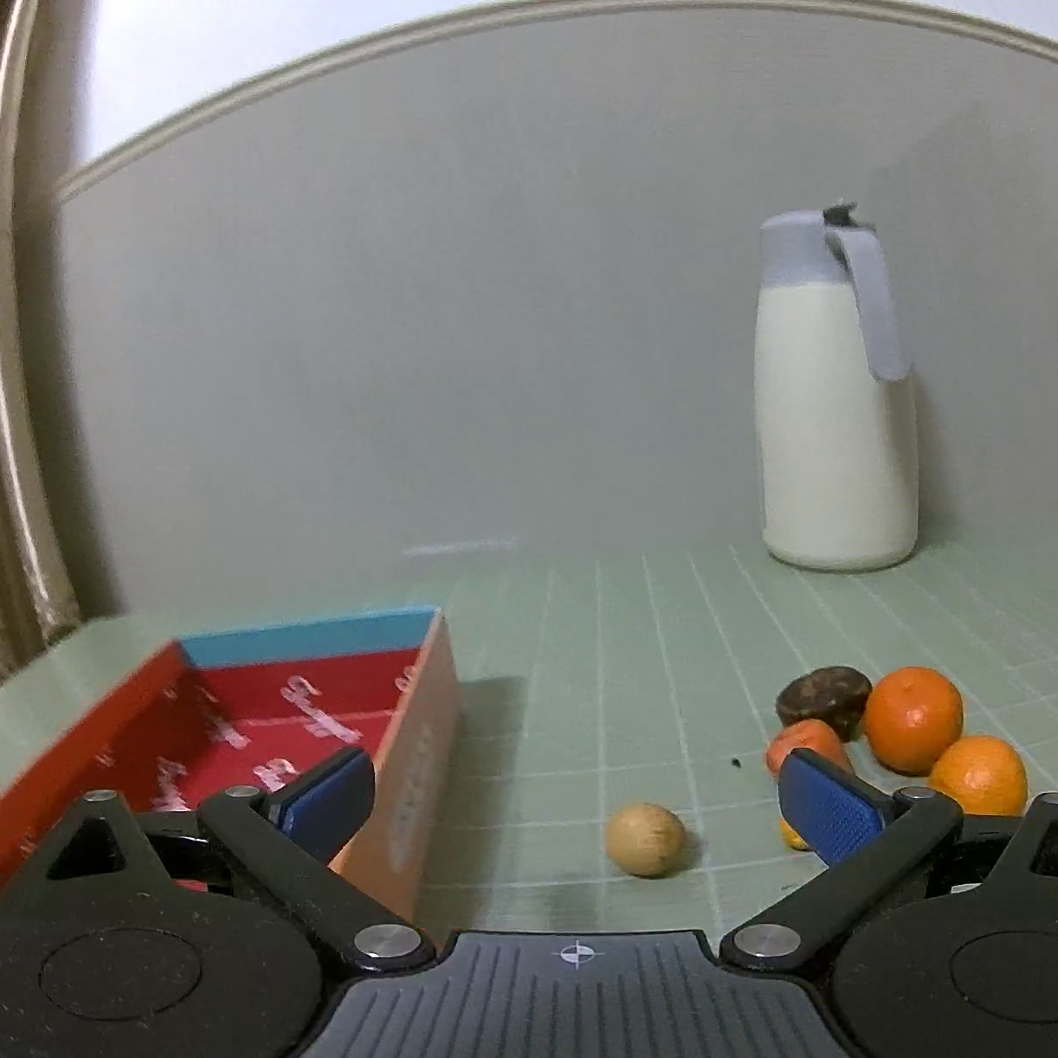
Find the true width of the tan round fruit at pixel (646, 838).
2.7 centimeters
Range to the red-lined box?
33.8 centimeters
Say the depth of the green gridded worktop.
42.4 centimeters
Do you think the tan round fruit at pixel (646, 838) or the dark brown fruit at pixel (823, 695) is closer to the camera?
the tan round fruit
